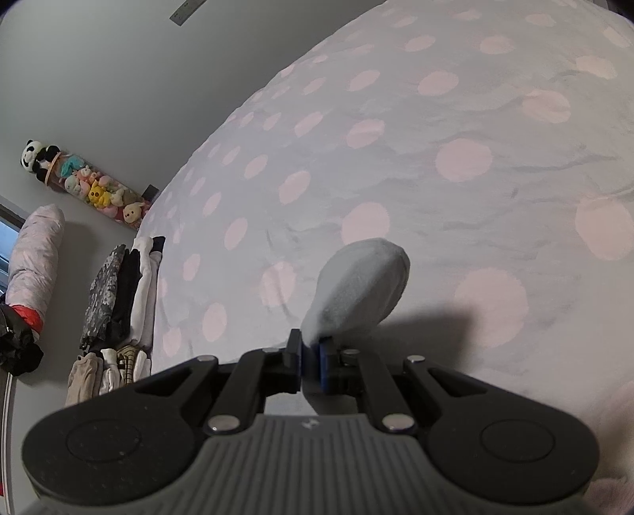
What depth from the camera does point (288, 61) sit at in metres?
1.413

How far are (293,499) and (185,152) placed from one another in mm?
2125

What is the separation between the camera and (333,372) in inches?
3.70

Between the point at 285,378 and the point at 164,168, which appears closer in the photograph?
the point at 285,378

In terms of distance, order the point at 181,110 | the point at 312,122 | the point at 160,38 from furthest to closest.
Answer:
1. the point at 181,110
2. the point at 160,38
3. the point at 312,122

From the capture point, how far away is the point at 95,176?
1642 mm

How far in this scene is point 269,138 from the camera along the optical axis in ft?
2.159

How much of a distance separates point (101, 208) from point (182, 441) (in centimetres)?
237.3

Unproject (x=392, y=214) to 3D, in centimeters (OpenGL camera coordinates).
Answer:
(9.5, 6.1, -34.3)

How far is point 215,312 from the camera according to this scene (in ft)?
1.614

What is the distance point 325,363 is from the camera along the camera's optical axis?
0.099 m

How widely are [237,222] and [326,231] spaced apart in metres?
0.239

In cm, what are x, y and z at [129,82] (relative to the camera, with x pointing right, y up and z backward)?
(-113.7, 112.7, -129.9)

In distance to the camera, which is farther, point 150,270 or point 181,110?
point 181,110

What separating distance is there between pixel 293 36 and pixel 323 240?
1548 mm

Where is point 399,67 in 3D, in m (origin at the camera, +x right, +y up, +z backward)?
(0.167, 0.383, -0.462)

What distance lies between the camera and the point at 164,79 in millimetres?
1360

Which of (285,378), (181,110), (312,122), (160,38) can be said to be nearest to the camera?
(285,378)

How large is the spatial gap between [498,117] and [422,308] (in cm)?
26.8

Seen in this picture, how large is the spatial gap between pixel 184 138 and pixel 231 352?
1772mm

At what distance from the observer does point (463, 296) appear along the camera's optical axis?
250 millimetres

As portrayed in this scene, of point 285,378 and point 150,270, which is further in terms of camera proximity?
point 150,270

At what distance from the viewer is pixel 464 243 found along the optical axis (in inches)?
10.61
